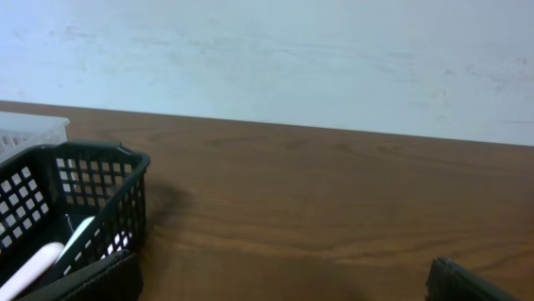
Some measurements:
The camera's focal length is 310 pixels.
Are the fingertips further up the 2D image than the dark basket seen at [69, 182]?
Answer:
no
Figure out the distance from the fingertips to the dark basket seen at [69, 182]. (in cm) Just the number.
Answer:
32.6
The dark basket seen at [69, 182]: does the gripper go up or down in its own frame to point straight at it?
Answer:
down
